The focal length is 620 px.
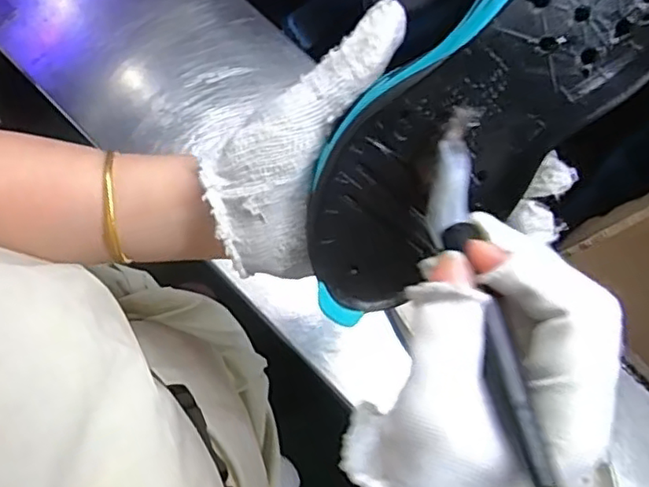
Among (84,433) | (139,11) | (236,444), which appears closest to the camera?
(84,433)

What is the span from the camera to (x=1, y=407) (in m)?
0.190

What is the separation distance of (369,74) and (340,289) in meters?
0.103

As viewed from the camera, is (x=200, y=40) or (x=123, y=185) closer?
(x=123, y=185)

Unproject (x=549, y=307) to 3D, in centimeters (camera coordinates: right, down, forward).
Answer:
(7.6, 2.1, 22.8)

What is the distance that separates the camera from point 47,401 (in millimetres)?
207

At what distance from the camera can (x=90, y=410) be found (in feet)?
0.732

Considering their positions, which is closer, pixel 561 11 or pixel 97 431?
pixel 97 431

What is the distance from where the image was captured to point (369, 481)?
230 mm

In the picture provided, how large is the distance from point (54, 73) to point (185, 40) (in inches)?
6.03

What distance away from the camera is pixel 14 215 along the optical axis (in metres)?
0.297

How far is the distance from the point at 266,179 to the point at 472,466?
14.6 cm

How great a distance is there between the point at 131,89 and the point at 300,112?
463 millimetres

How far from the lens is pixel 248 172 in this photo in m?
0.290

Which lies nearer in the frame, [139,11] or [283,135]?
[283,135]

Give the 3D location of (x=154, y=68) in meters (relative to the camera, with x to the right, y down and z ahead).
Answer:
(-0.193, -0.198, 0.680)

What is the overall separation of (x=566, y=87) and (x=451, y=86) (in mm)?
47

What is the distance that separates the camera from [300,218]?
12.02 inches

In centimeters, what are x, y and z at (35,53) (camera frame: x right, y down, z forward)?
(-32.9, -21.6, 66.6)

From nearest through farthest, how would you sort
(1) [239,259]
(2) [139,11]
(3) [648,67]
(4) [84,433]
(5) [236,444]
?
(4) [84,433] → (3) [648,67] → (1) [239,259] → (5) [236,444] → (2) [139,11]

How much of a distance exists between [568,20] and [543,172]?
0.221 feet

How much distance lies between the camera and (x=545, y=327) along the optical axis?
0.752 ft

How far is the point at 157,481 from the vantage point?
23.5cm
